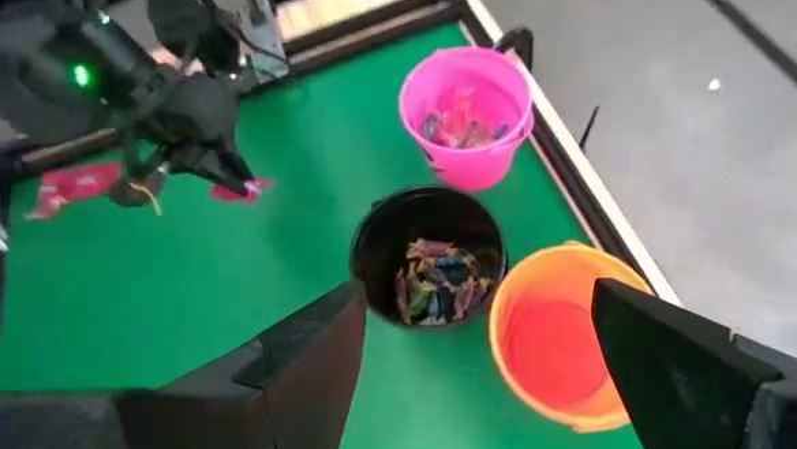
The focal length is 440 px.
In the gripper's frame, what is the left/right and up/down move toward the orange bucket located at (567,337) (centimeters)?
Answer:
Just 12.1 cm to the right and 22.9 cm down.
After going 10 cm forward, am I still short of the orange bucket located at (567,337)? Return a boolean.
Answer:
True
